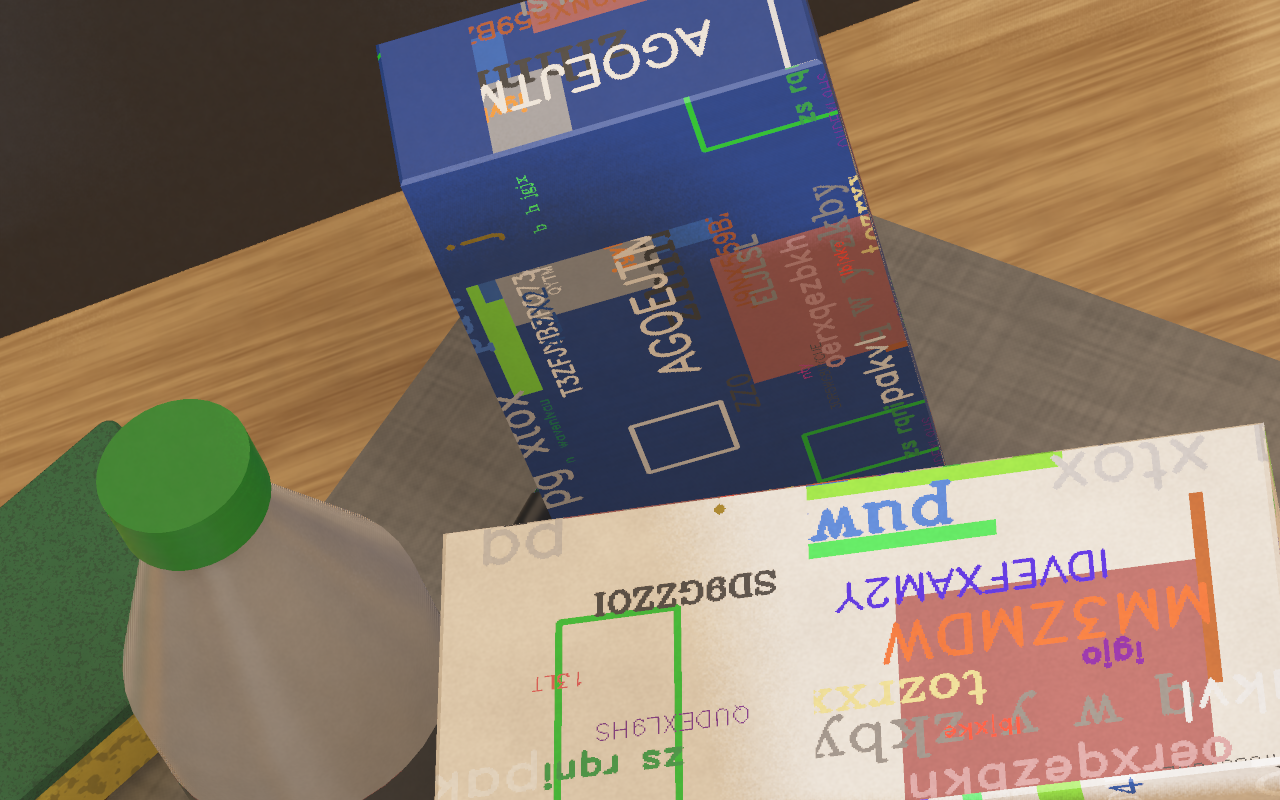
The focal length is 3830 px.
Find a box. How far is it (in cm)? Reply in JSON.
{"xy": [658, 247], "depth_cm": 79.2}
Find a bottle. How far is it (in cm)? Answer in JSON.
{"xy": [266, 623], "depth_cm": 72.6}
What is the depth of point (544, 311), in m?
0.802
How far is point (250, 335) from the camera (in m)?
0.990
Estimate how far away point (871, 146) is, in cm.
97.8
